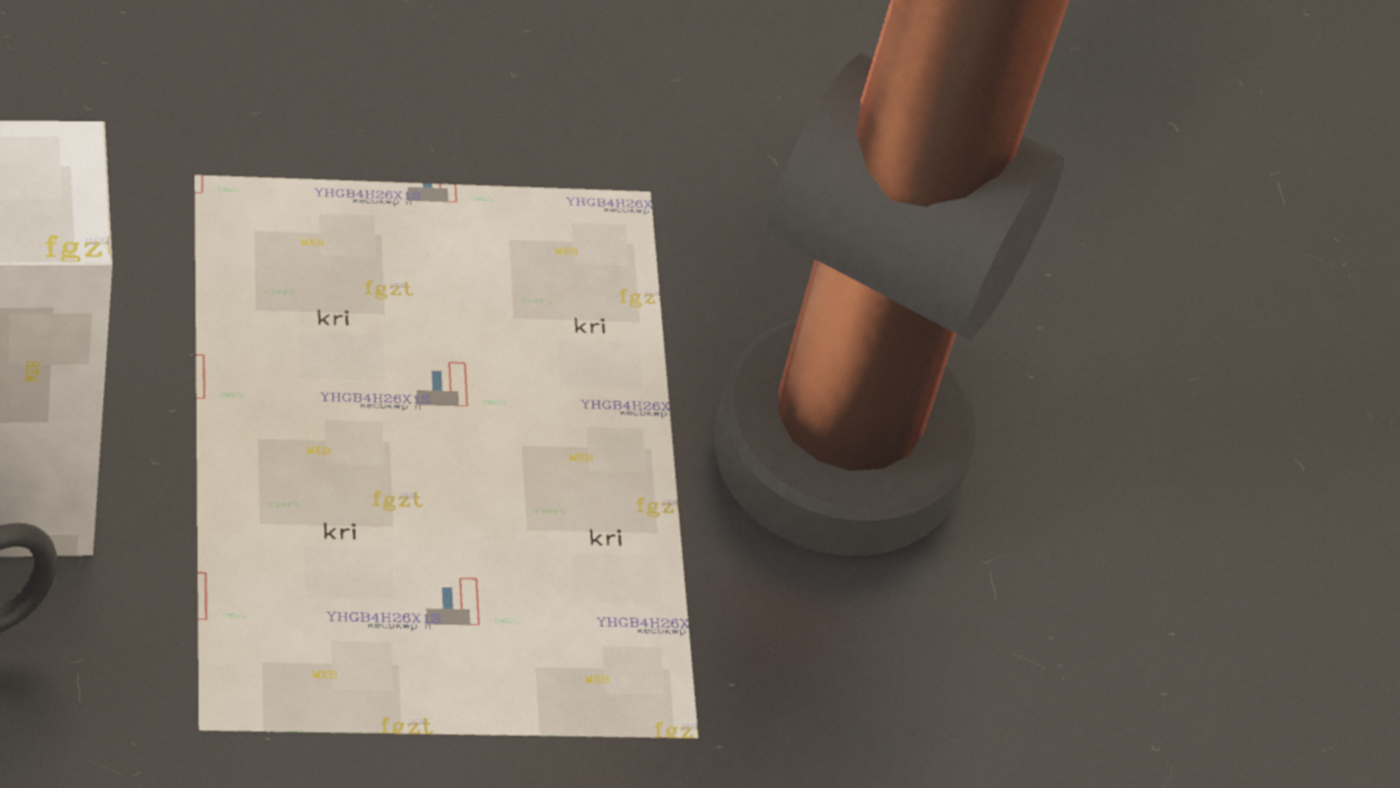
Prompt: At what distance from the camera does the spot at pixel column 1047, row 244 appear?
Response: 201 cm

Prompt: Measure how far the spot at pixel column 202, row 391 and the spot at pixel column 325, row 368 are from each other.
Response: 6 cm

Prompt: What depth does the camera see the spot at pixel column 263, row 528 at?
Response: 185 cm

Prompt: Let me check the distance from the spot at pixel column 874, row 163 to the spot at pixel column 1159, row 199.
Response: 34 cm

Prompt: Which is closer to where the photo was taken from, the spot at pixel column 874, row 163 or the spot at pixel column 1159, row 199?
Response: the spot at pixel column 874, row 163

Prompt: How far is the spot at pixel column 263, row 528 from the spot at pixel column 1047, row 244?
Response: 41 cm

